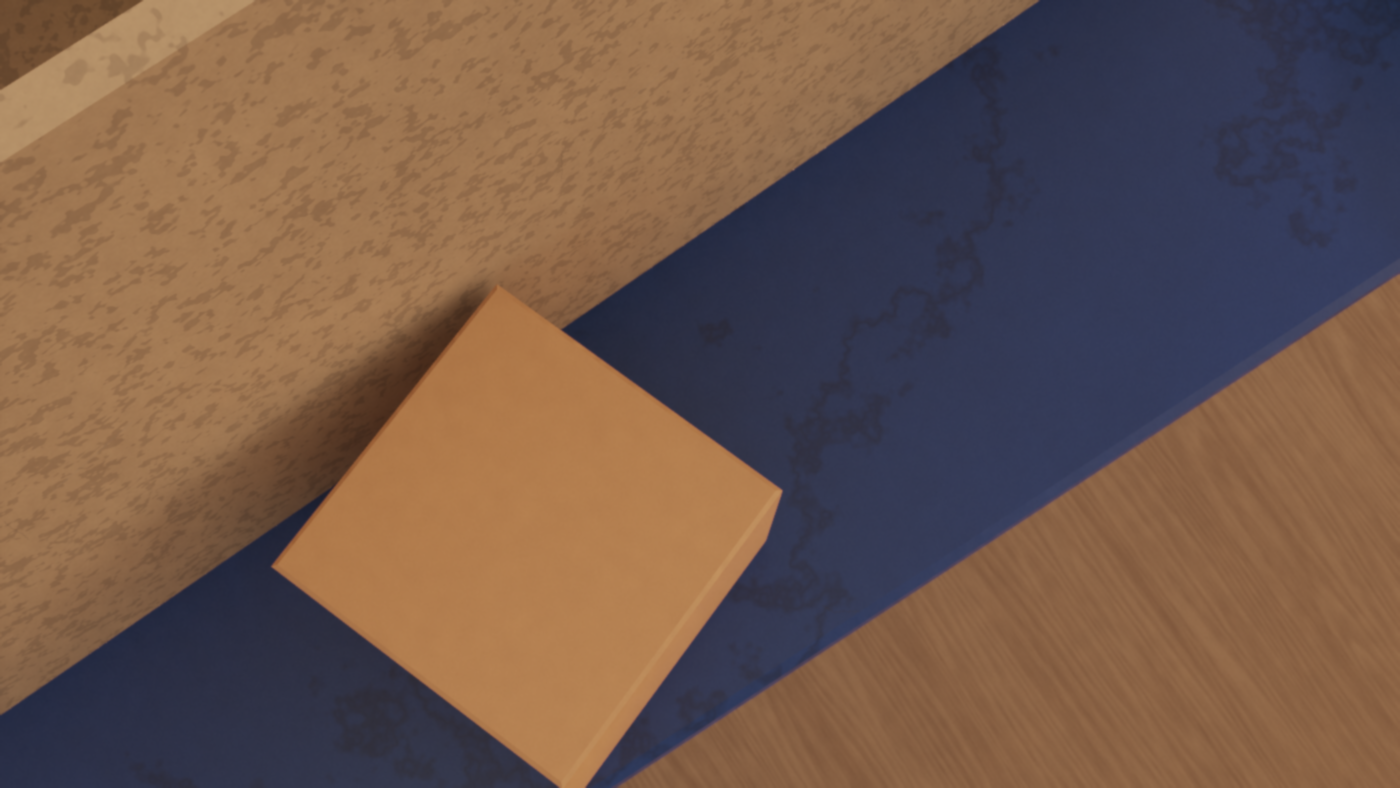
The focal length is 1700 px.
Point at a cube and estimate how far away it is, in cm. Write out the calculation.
Location: (534, 538)
Endpoints: (423, 682), (646, 392)
Apparent size = √((646 - 423)² + (682 - 392)²) = 366 px
Actual size ≈ 5.7 cm
Depth = focal length × actual size / apparent size = 1700 × 5.7 / 366 = 26.5 cm
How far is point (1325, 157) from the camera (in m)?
0.34
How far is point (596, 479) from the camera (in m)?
0.27
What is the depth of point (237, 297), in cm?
22.5
